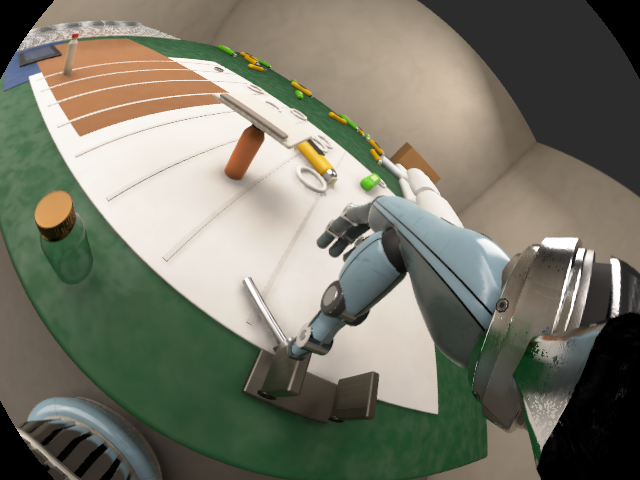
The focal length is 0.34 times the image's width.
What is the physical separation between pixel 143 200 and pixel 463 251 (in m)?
0.346

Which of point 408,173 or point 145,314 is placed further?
point 408,173

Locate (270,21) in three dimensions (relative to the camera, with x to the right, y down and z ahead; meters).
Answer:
(-0.629, -2.777, 1.677)

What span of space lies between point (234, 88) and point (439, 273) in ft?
3.342

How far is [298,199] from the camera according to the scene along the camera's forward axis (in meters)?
0.478

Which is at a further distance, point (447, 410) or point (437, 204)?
point (437, 204)

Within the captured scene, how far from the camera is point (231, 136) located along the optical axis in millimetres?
468

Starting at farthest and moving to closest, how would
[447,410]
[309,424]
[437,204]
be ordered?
[437,204], [447,410], [309,424]

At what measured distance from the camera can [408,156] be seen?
1.762 m

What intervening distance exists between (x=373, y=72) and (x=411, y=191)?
1718 mm

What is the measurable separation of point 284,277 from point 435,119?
2701mm

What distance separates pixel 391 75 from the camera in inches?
74.26

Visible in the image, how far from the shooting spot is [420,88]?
1.885m

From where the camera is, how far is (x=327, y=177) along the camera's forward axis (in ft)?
2.004

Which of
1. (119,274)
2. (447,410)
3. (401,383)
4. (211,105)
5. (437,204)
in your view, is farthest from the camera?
(437,204)

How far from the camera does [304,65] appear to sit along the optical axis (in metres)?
2.013

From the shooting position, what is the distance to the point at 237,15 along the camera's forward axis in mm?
1620

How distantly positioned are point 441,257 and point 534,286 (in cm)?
3.5

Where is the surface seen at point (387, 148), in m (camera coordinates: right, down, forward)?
(0.834, -1.130, 2.412)

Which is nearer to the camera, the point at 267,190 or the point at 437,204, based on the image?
the point at 267,190

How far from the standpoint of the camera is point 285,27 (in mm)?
1721

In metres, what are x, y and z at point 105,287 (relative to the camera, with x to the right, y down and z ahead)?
(-0.232, 0.051, 0.146)

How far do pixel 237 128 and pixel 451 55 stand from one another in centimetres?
274.2
